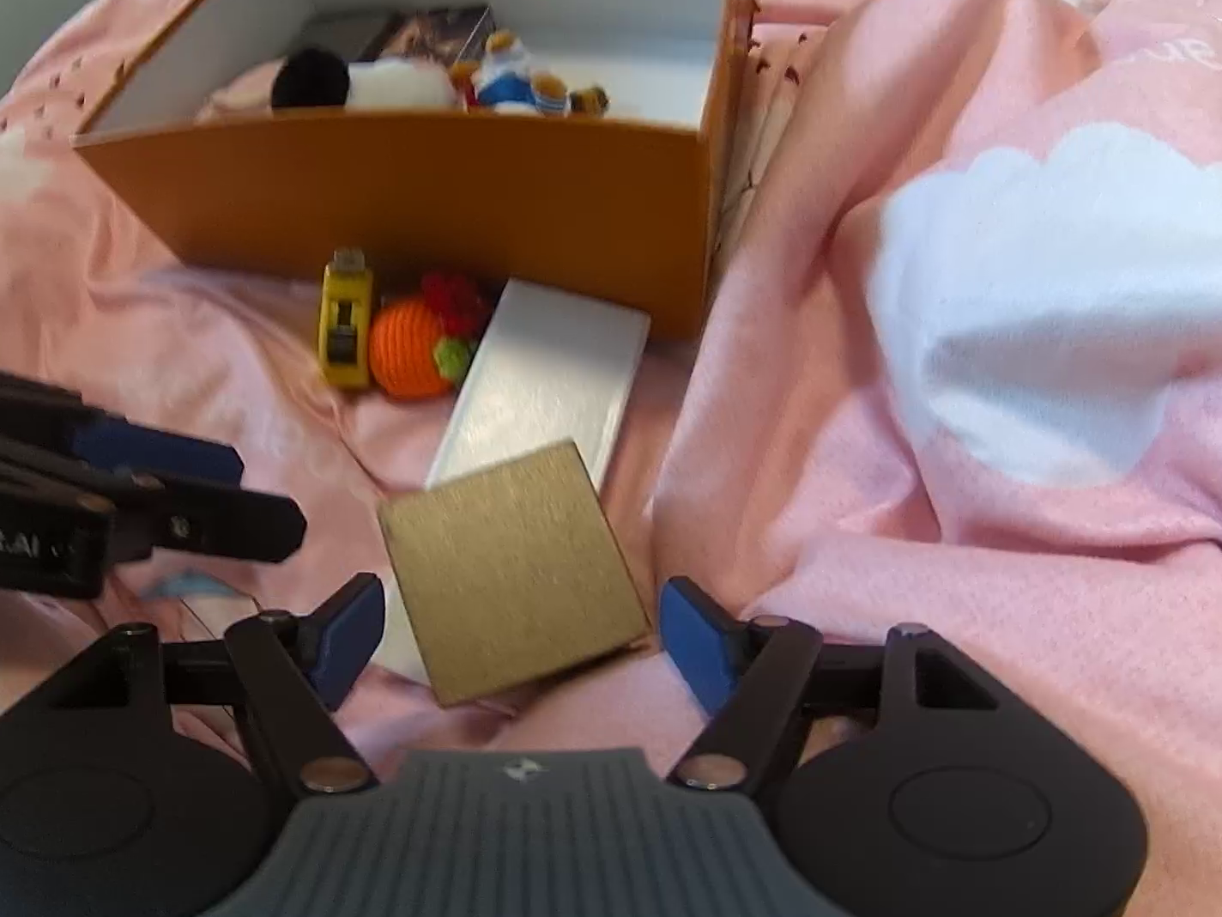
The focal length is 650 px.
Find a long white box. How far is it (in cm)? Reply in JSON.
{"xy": [553, 380], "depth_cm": 23.4}
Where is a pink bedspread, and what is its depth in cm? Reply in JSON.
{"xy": [964, 458], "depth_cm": 12.9}
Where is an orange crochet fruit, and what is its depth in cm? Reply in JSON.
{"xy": [407, 346], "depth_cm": 24.6}
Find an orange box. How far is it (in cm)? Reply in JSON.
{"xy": [398, 200], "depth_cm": 22.5}
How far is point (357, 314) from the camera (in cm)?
25.1
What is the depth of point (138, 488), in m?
0.119
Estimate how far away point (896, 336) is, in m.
0.152
